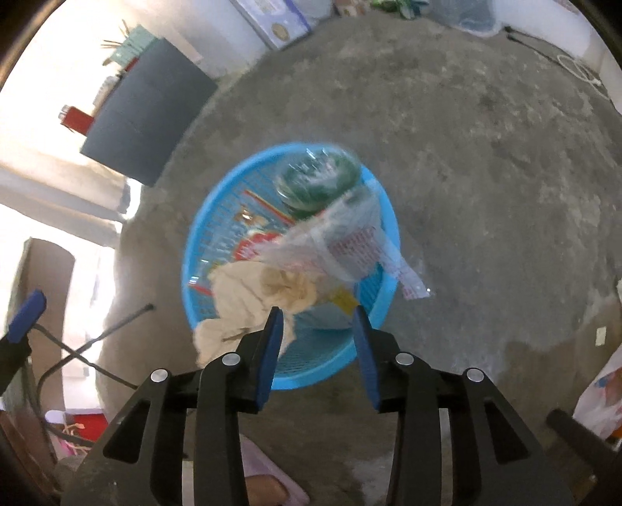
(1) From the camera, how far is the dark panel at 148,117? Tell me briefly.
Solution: In this image, the depth of the dark panel at 148,117 is roughly 64.7 centimeters.
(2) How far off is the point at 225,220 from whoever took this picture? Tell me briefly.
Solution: The point at 225,220 appears at a camera distance of 31.0 centimeters.
